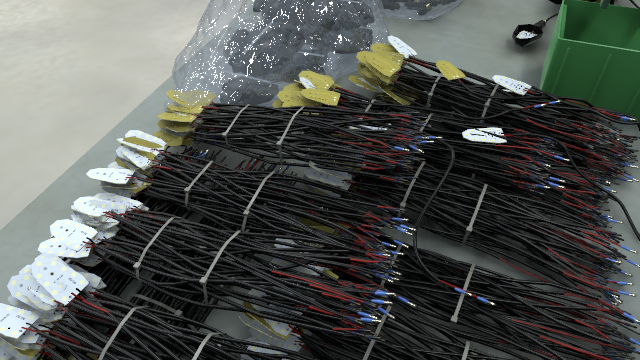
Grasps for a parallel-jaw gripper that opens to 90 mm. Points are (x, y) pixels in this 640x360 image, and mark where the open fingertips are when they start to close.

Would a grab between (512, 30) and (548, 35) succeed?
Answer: Yes

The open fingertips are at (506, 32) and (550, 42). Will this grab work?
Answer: Yes

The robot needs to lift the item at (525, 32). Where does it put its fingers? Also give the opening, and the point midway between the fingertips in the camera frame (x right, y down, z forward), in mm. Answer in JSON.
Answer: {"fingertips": [[509, 33], [546, 41]], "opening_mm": 73, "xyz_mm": [416, -285, 1002]}

